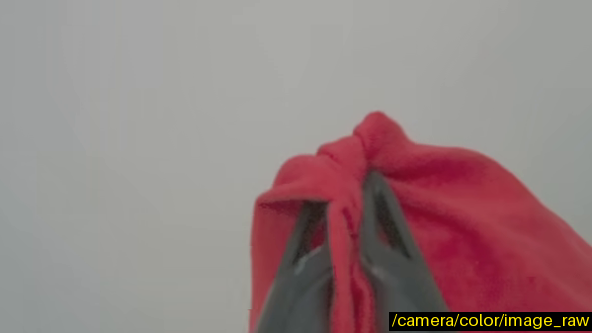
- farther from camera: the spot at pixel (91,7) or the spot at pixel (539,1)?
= spot at pixel (91,7)
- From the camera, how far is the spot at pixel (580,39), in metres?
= 0.376
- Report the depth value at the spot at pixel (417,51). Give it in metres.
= 0.409
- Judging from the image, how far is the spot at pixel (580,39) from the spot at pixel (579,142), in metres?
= 0.099
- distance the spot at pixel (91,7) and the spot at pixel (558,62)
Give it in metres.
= 0.405
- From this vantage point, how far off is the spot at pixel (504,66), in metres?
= 0.399
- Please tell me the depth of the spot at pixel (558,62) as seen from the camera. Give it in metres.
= 0.389
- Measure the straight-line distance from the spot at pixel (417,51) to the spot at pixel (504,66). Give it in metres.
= 0.077
